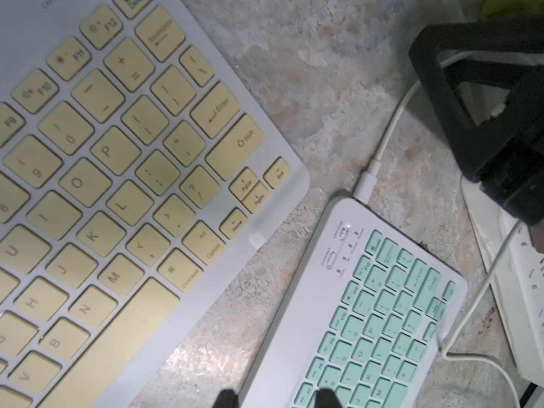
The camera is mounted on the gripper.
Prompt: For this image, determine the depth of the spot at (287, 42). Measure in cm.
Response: Its depth is about 15.9cm.

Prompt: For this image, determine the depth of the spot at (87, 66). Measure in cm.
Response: Its depth is about 12.5cm.

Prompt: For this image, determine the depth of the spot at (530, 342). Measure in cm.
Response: Its depth is about 25.3cm.

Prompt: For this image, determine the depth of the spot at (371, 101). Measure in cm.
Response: Its depth is about 18.3cm.

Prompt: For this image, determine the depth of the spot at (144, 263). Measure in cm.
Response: Its depth is about 13.9cm.

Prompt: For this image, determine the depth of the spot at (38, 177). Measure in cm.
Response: Its depth is about 12.0cm.

